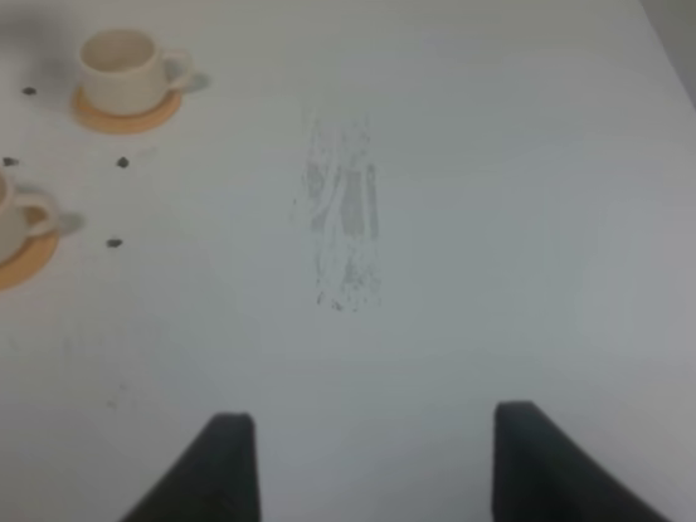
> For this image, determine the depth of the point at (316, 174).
19.8 in.
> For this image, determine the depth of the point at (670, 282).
18.0 in.
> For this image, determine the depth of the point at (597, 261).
18.3 in.
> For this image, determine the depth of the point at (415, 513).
14.2 in.
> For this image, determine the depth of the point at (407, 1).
25.3 in.
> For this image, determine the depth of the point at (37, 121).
20.7 in.
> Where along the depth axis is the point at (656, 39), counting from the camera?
24.7 in.
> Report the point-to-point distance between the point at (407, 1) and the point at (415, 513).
17.2 in.
